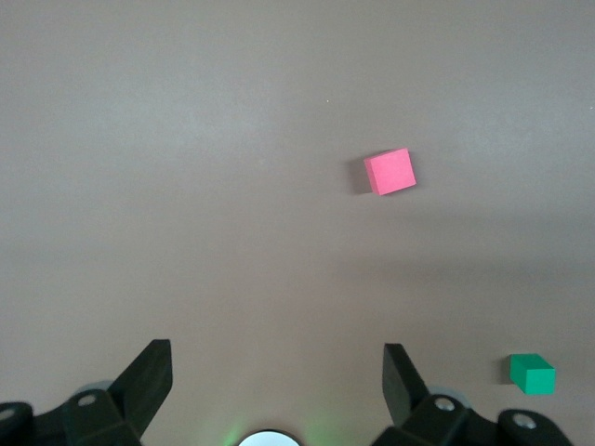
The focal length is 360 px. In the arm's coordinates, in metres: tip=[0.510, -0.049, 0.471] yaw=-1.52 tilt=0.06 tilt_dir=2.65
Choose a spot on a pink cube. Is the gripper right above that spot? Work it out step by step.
Pink cube: pixel (389, 169)
Going straight down, the gripper lands at: (303, 223)
Gap right in the image ≈ 0.136 m
Gap up in the image ≈ 0.091 m
Image right, in the arm's axes = (cos(yaw), sin(yaw)) = (cos(-1.52), sin(-1.52)) = (0.051, -0.999)
Image up, in the arm's axes = (-sin(yaw), cos(yaw)) = (0.999, 0.051)
Move = gap right · image right + gap up · image up = 0.136 · (0.051, -0.999) + 0.091 · (0.999, 0.051) = (0.098, -0.131) m
Goal = tip + move = (0.510, -0.049) + (0.098, -0.131) = (0.608, -0.180) m
Length of the move = √(0.098² + (-0.131)²) = 0.164 m
Lined up (within 0.02 m)? 0.164 ≥ 0.02, so no
